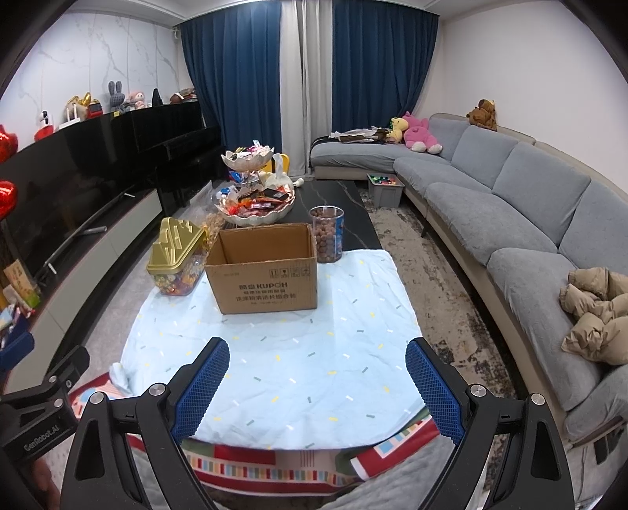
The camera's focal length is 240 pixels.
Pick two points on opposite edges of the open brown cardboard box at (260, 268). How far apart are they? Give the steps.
True size ≈ 20.8 cm
Opposite edges: (258, 226), (264, 312)
Apparent size = √((264 − 258)² + (312 − 226)²) = 86 px
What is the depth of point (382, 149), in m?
1.956
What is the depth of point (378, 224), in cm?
170.2
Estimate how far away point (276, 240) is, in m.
0.597
